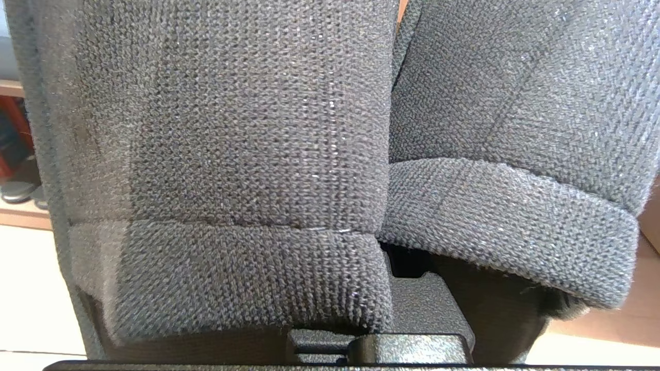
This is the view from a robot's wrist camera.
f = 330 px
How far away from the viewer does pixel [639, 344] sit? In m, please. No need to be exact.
Around 0.76 metres.
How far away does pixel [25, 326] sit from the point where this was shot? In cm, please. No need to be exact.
It's roughly 71 centimetres from the lens.
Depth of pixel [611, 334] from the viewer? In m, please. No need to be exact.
Pixel [611, 334] sits about 0.77 metres away.
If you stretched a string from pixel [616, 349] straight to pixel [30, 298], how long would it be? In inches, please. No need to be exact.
Best guess: 53 inches.
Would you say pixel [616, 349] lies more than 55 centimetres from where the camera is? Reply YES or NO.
YES
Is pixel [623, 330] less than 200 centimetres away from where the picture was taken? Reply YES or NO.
YES
